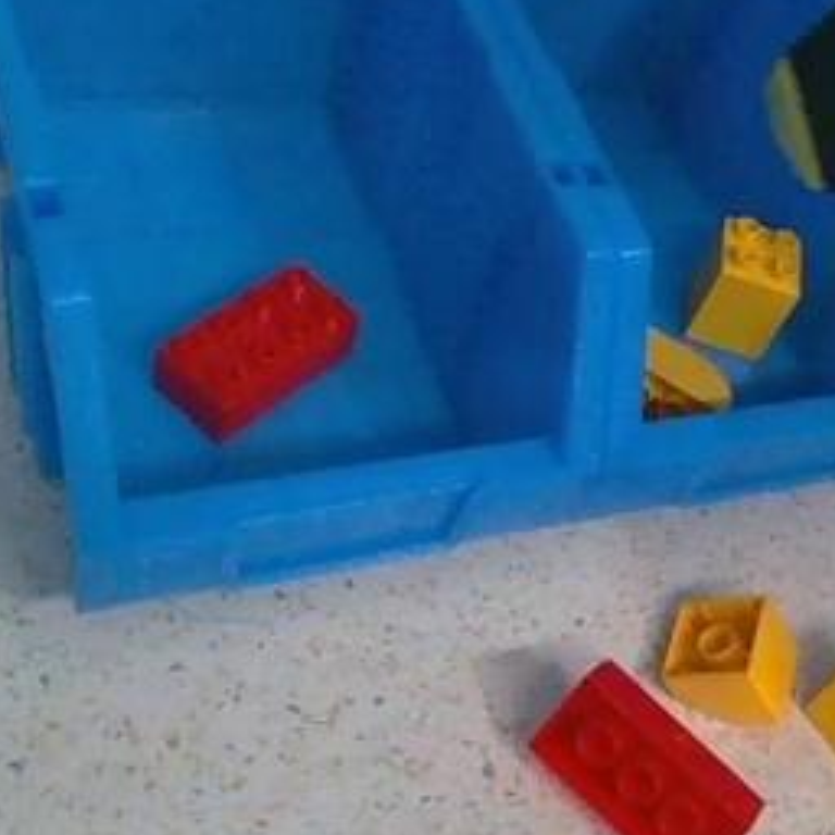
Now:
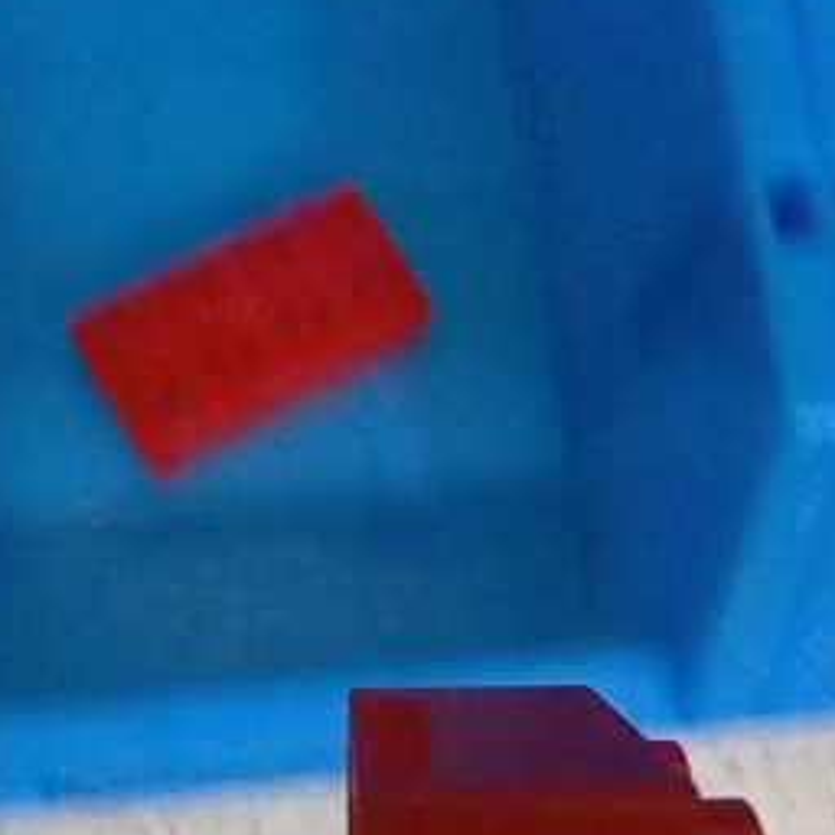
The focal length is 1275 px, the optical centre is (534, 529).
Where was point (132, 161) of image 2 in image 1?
[160, 283]
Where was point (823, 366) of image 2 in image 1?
[593, 236]
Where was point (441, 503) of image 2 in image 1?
[386, 443]
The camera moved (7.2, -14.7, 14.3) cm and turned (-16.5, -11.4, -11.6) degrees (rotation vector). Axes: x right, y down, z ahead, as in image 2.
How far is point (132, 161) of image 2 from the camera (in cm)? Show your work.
In image 1: (160, 283)
Lens distortion: small
Without the rotation = (160, 283) rotated by (16.5, 11.4, 11.6) degrees = (497, -167)
Parallax in x = 497 - 132 = 365 px
Pixels from centre = 497 - 534 = -37 px
Depth = (focal length · move right - pixels from centre · move ahead) / parallax = (1275 · 7.2 - (-37) · 14.3) / 365 = (9180 - (-529.1)) / 365 = 9709.1 / 365 = 26.6 cm
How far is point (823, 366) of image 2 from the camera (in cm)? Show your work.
In image 1: (593, 236)
Lens distortion: small
Without the rotation = (593, 236) rotated by (16.5, 11.4, 11.6) degrees = (985, -159)
Parallax in y = -159 - 366 = -525 px
Pixels from centre = -159 - 529 = -688 px
Depth = (focal length · move down - pixels from centre · move ahead) / parallax = (1275 · (-14.7) - (-688) · 14.3) / (-525) = (-18742.5 - (-9838.4)) / (-525) = -8904.1 / (-525) = 17.0 cm
